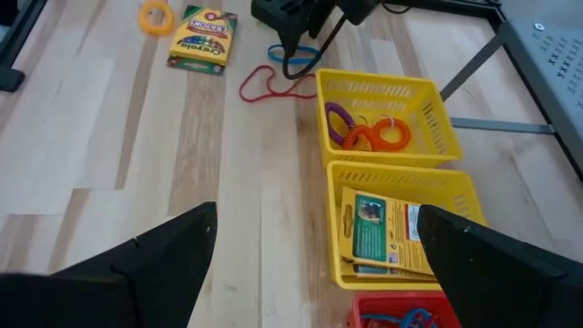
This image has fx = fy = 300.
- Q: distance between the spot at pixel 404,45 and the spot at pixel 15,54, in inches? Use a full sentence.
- The spot at pixel 404,45 and the spot at pixel 15,54 are 20.6 inches apart.
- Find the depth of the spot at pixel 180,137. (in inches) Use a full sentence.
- The scene depth at the spot at pixel 180,137 is 12.7 inches.
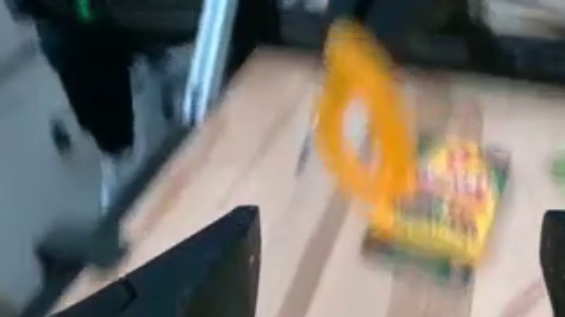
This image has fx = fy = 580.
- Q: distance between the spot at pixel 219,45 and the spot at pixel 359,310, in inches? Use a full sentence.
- The spot at pixel 219,45 and the spot at pixel 359,310 are 10.1 inches apart.
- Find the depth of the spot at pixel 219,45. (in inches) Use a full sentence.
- The scene depth at the spot at pixel 219,45 is 19.2 inches.
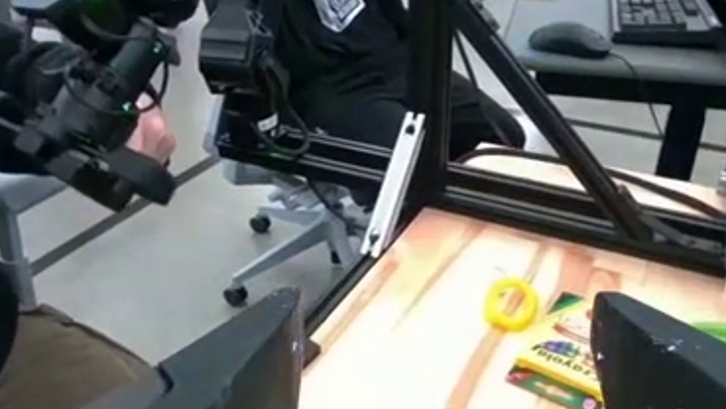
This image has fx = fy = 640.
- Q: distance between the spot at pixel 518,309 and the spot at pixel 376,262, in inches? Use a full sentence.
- The spot at pixel 518,309 and the spot at pixel 376,262 are 5.7 inches apart.
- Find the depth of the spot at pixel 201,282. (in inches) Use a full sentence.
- The scene depth at the spot at pixel 201,282 is 76.1 inches.
